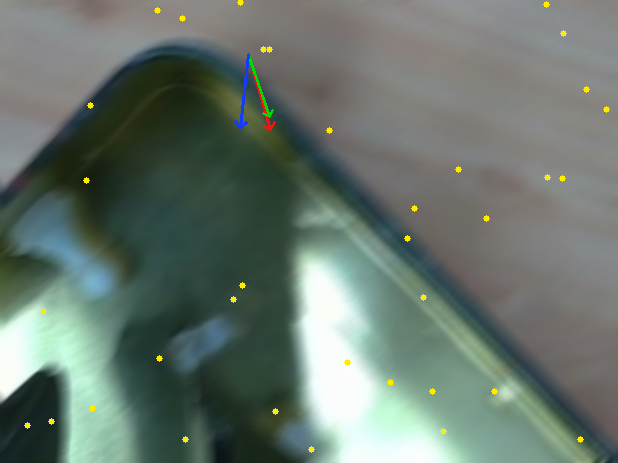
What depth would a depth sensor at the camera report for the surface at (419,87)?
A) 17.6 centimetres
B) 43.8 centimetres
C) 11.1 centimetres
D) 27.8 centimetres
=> A) 17.6 centimetres
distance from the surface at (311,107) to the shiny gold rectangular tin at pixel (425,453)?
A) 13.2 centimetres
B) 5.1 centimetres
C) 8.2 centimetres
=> C) 8.2 centimetres
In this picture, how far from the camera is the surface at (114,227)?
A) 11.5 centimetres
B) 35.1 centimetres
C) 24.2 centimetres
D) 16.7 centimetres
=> D) 16.7 centimetres
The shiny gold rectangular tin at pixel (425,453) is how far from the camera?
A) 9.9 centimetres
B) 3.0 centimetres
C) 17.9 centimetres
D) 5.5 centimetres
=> C) 17.9 centimetres
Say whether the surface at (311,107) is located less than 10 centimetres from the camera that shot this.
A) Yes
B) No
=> B) No
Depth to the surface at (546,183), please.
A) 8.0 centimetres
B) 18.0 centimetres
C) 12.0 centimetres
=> B) 18.0 centimetres
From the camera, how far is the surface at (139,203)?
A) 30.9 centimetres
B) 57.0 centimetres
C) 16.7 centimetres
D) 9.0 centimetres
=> C) 16.7 centimetres
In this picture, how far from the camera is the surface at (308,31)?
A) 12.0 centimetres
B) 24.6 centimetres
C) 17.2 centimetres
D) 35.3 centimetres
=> C) 17.2 centimetres
